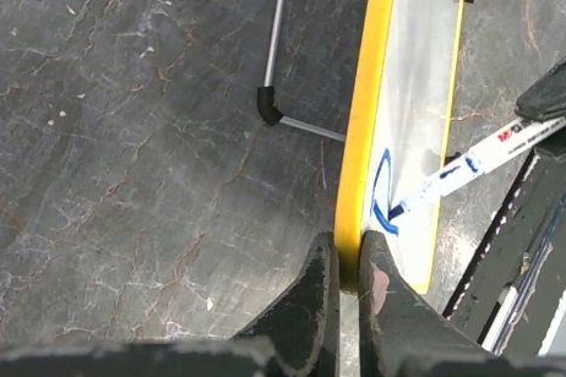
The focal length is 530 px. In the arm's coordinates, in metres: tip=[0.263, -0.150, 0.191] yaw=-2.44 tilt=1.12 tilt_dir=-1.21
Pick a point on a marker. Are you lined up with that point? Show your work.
Marker: at (521, 134)
Where the gripper would land if lowered straight down: (171, 247)
Error right in the picture ≈ 0.055 m
Error up in the picture ≈ 0.035 m
Picture right, in the arm's axes = (cos(yaw), sin(yaw)) = (cos(-2.44), sin(-2.44)) = (-0.764, -0.645)
Picture up, in the arm's axes = (-sin(yaw), cos(yaw)) = (0.645, -0.764)
Move = error right · picture right + error up · picture up = 0.055 · (-0.764, -0.645) + 0.035 · (0.645, -0.764) = (-0.019, -0.062) m
Goal = tip + move = (0.263, -0.150) + (-0.019, -0.062) = (0.244, -0.212) m
Distance to move = √((-0.019)² + (-0.062)²) = 0.065 m
Lined up (within 0.02 m)? 0.065 ≥ 0.02, so no
